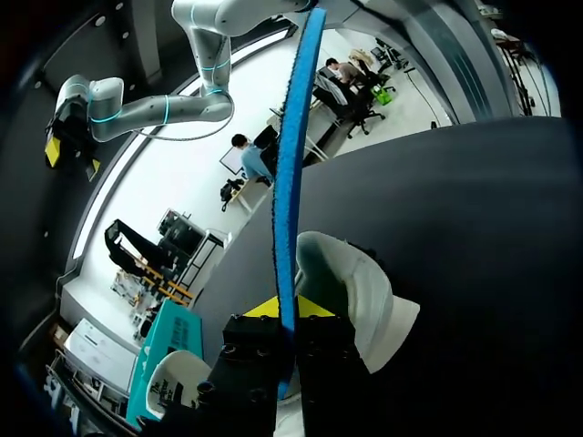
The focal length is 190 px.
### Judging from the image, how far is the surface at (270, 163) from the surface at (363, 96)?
1.75 meters

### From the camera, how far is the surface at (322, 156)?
2.98 meters

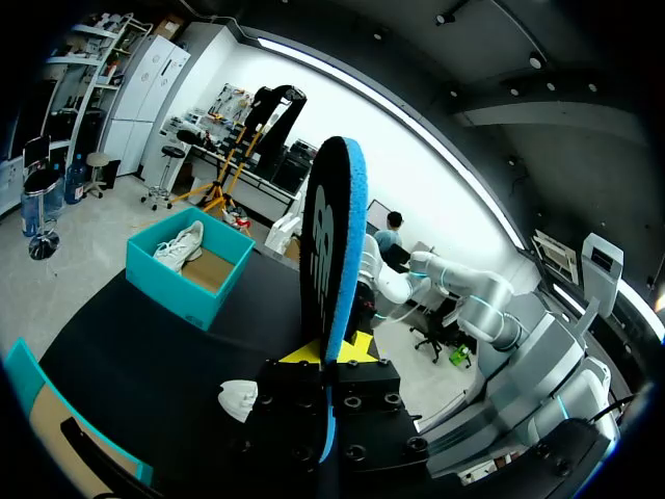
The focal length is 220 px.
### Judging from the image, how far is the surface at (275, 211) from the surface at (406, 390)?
2.94 meters

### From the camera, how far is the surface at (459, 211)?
3.32 meters

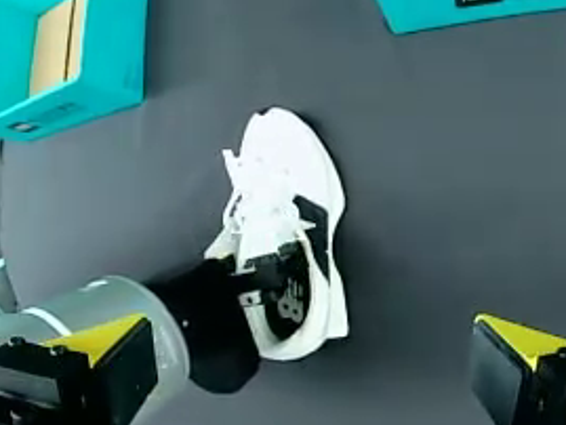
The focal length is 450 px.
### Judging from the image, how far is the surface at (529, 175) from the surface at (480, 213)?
0.07 meters

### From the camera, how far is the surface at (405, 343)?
0.49 meters

